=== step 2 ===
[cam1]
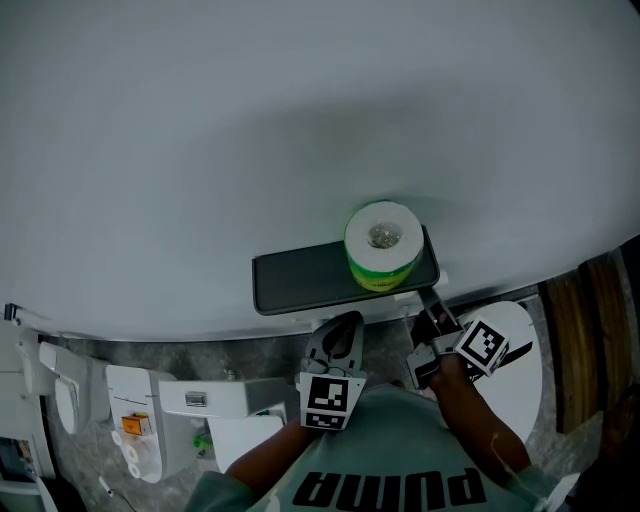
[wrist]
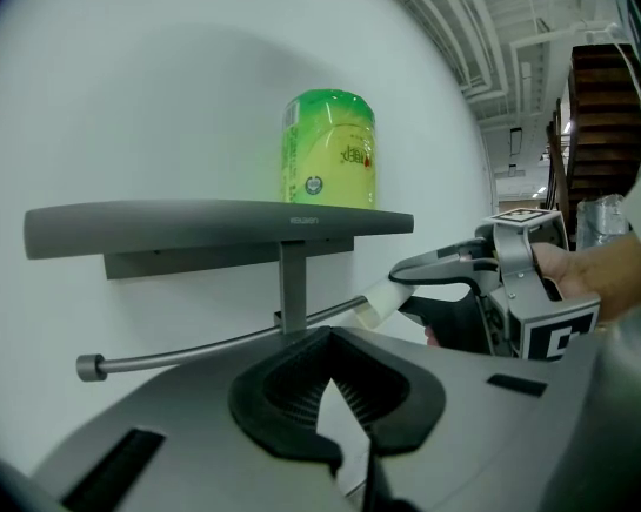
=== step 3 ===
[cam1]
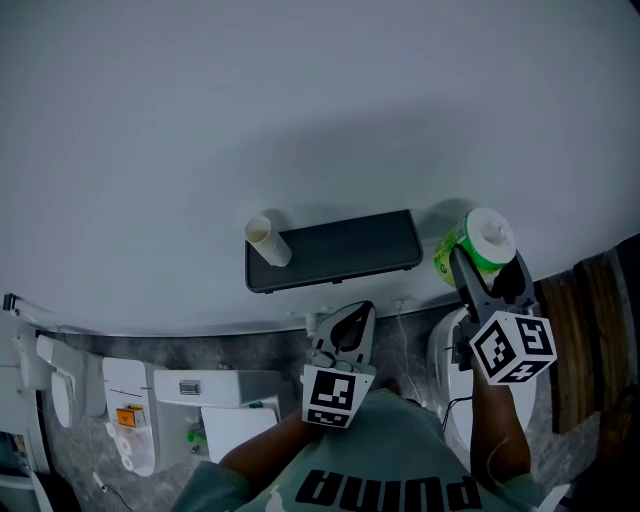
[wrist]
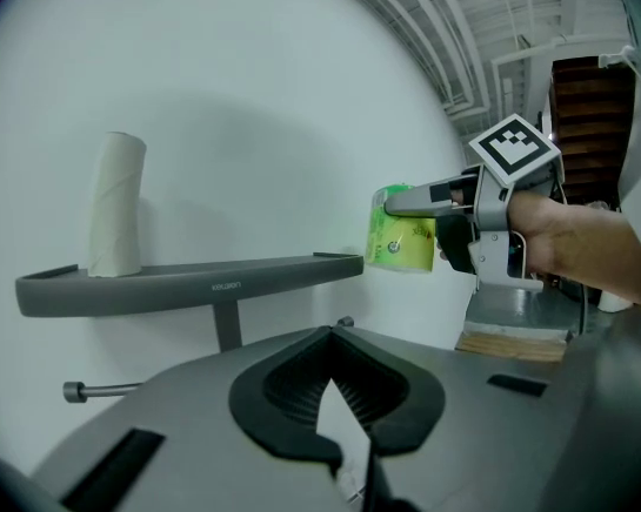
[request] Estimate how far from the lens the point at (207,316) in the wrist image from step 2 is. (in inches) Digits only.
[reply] 6.0
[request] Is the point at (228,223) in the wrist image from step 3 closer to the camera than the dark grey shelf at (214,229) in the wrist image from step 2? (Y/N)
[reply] N.
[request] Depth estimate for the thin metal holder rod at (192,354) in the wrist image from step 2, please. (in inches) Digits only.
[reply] 4.1
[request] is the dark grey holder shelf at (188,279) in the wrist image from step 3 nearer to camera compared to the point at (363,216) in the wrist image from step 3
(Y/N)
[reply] Y.
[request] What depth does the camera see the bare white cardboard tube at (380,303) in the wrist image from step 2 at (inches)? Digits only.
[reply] 6.6
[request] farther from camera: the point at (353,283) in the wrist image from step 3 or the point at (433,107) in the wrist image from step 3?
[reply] point at (433,107) in the wrist image from step 3
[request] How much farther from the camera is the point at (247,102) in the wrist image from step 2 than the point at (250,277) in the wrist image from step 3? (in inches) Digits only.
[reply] 1.3
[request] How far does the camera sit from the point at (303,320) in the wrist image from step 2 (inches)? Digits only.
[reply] 4.7
